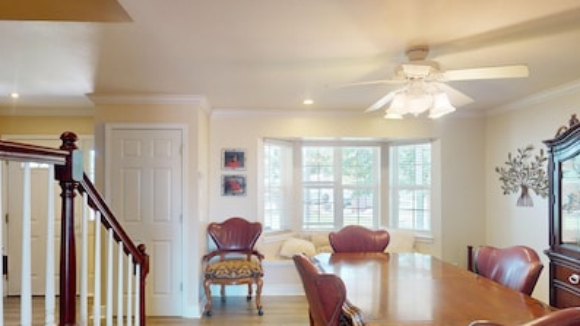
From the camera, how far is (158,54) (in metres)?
2.54

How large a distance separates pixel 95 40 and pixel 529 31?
2.41 meters

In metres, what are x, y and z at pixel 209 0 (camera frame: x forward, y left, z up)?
(1.77, 0.36, 0.72)

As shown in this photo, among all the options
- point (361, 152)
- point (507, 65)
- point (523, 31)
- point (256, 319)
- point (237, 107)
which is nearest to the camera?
point (523, 31)

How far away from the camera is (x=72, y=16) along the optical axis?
2.03 metres

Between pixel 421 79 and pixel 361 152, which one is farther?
pixel 361 152

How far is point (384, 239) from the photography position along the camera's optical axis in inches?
139

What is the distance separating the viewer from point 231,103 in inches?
161

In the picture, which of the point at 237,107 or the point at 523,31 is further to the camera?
the point at 237,107

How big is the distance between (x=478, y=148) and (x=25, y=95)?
4.83 metres

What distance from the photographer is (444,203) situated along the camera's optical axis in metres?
4.59

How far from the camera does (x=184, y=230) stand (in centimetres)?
380

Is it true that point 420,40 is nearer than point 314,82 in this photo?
Yes

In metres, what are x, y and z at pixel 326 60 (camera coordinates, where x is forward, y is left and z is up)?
(2.65, -0.23, 0.67)

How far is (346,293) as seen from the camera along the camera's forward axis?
2.06 meters

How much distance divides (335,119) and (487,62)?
206cm

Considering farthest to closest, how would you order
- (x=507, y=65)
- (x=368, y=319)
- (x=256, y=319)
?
(x=256, y=319)
(x=507, y=65)
(x=368, y=319)

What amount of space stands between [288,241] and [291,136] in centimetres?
123

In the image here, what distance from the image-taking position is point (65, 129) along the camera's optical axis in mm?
4396

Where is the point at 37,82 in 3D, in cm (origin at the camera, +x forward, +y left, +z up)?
(324, 213, 67)

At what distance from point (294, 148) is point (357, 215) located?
1186 mm

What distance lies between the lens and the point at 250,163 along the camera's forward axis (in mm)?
4482

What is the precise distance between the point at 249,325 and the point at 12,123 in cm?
344
